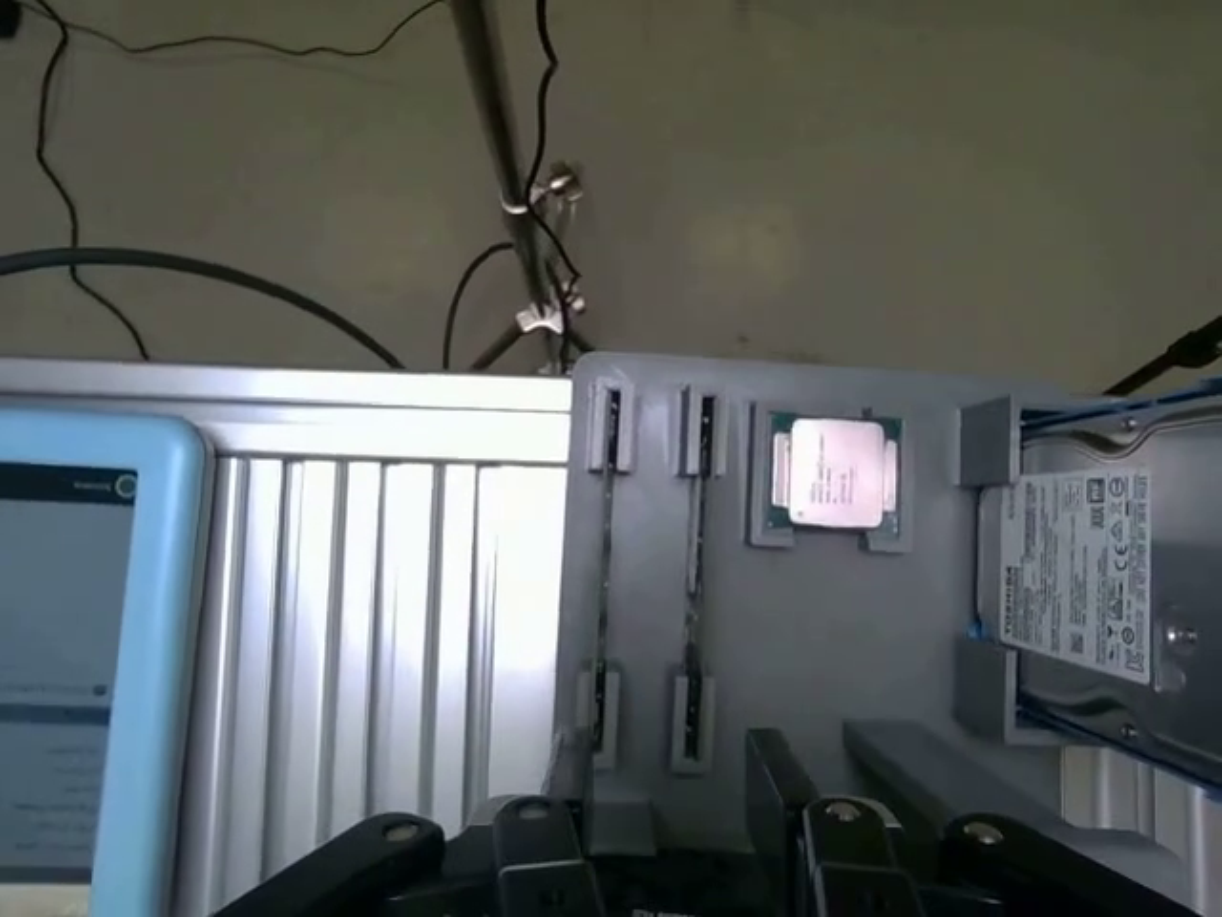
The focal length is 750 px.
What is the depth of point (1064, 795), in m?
0.310
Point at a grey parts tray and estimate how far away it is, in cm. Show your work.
Position in the image: (825, 629)
Endpoints: (561, 602), (972, 599)
Apparent size = √((972 − 561)² + (602 − 599)²) = 411 px
Physical size ≈ 16.8 cm
Distance from the camera = focal length × physical size ÷ apparent size = 750 × 16.8 ÷ 411 = 30.7 cm
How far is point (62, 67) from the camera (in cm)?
119.1
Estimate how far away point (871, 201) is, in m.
1.225
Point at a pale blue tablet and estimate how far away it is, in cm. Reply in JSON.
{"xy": [104, 491], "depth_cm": 27.6}
